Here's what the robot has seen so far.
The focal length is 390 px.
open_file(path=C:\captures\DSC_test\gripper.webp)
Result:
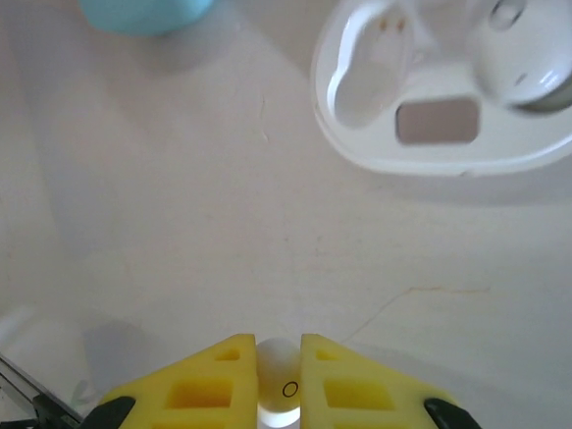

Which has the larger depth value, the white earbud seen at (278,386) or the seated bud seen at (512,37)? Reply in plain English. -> Of the white earbud seen at (278,386) and the seated bud seen at (512,37), the one sitting further away is the white earbud.
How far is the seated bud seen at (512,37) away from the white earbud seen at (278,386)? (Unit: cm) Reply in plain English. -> The direct distance between the seated bud seen at (512,37) and the white earbud seen at (278,386) works out to 8.1 centimetres.
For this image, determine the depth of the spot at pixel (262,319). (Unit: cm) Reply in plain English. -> The range from the camera to the spot at pixel (262,319) is 14.6 centimetres.
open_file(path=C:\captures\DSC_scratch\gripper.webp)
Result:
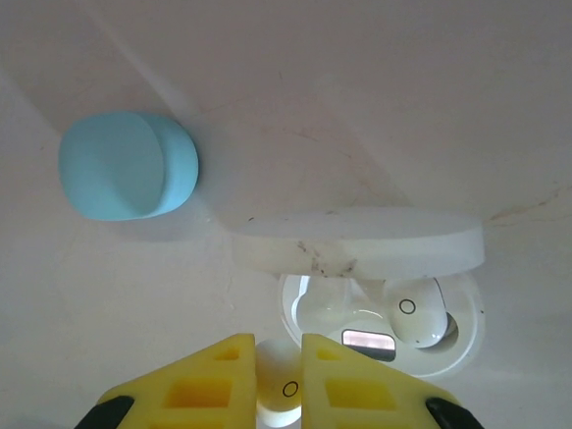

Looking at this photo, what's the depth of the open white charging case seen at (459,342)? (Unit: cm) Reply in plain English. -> The camera is separated from the open white charging case seen at (459,342) by 10.1 centimetres.
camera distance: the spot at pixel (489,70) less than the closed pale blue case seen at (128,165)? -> Yes.
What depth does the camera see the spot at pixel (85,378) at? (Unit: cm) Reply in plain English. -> In camera coordinates, the spot at pixel (85,378) has a depth of 20.8 centimetres.
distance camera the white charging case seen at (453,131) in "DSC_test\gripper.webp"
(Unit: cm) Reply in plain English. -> The distance from the camera to the white charging case seen at (453,131) in "DSC_test\gripper.webp" is 7.3 centimetres.
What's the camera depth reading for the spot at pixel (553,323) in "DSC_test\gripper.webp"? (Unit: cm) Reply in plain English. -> The spot at pixel (553,323) in "DSC_test\gripper.webp" is at a depth of 8.5 centimetres.
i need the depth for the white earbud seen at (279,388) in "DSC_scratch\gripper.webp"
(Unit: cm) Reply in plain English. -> The depth of the white earbud seen at (279,388) in "DSC_scratch\gripper.webp" is 8.2 centimetres.
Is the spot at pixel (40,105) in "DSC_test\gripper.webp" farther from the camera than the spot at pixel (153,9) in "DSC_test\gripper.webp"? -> Yes.
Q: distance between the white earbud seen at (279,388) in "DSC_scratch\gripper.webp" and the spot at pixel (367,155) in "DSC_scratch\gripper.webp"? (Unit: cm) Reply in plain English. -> Between the white earbud seen at (279,388) in "DSC_scratch\gripper.webp" and the spot at pixel (367,155) in "DSC_scratch\gripper.webp", the distance is 7.4 centimetres.
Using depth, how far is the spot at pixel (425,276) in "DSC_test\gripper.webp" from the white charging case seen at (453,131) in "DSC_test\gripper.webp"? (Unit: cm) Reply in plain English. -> The straight-line distance between the spot at pixel (425,276) in "DSC_test\gripper.webp" and the white charging case seen at (453,131) in "DSC_test\gripper.webp" is 4.3 centimetres.
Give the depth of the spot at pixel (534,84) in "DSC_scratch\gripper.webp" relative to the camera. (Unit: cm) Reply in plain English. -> Judging by eye, the spot at pixel (534,84) in "DSC_scratch\gripper.webp" is 10.1 centimetres from the camera.
